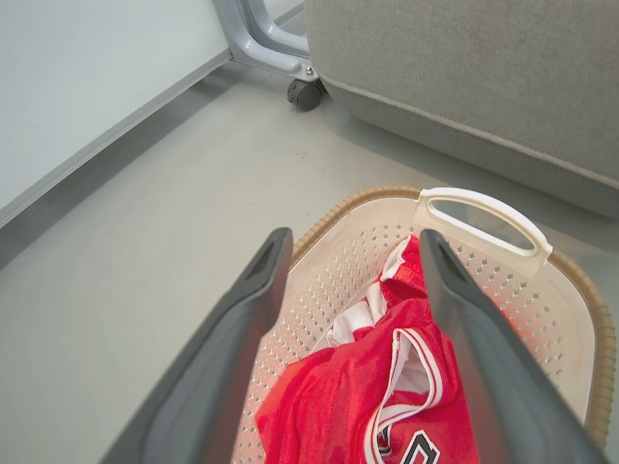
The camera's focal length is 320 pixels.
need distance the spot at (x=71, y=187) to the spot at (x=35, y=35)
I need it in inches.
about 9.8 in

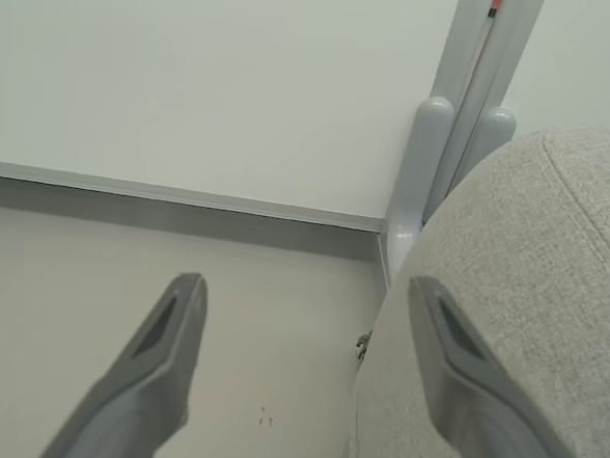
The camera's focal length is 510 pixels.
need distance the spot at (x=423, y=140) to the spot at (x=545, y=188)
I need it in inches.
about 13.7 in

